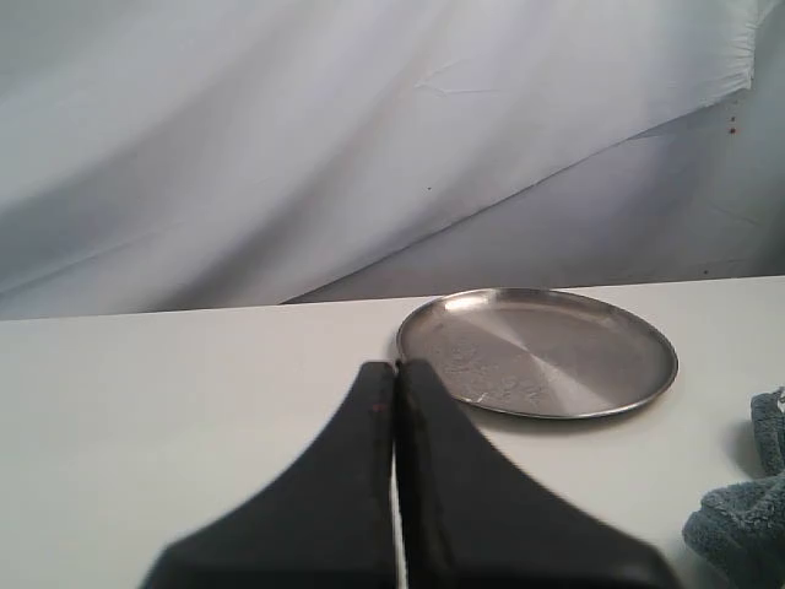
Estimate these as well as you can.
Sideways move to line up with the plate at (540,354), please. -> right 108 millimetres
Estimate the camera's range to the plate at (540,354). -> 444 millimetres
